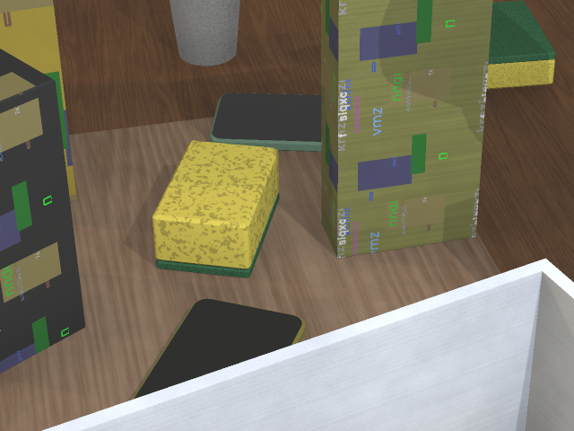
[INFO] the spot at x=335, y=373 z distance from camera (millimetres): 639
[INFO] the spot at x=121, y=417/the spot at x=29, y=353 farther from lens: spot at x=29, y=353
[INFO] sensor-to-sponge at x=217, y=209 distance (millimetres): 863
[INFO] est. distance the sponge at x=217, y=209 to the spot at x=121, y=417 (millimetres): 287
